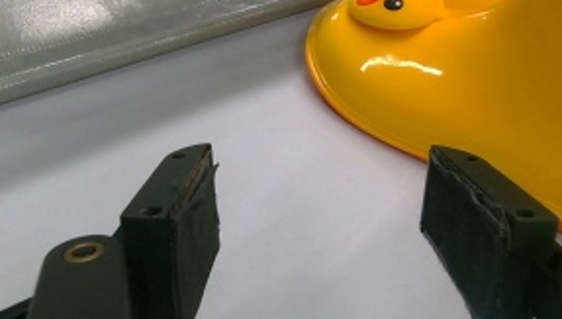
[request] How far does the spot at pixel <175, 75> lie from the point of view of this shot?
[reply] 0.225 m
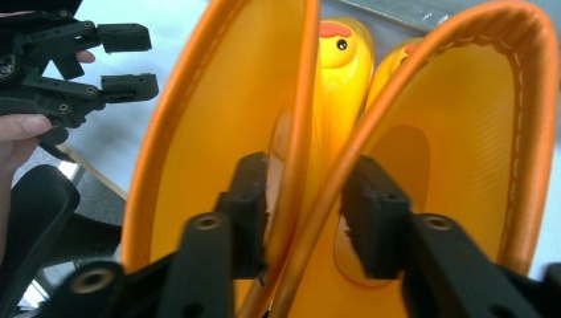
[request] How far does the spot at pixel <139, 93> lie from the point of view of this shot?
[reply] 0.227 m
